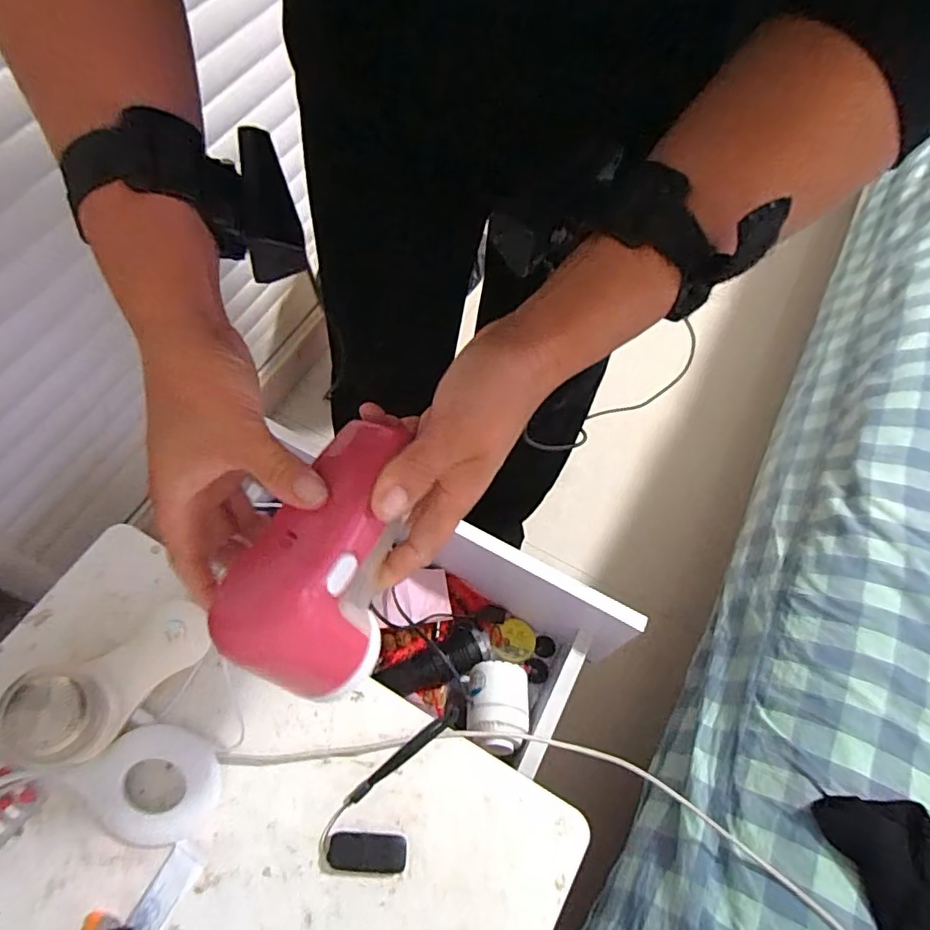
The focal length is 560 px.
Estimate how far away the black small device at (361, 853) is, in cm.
39.7
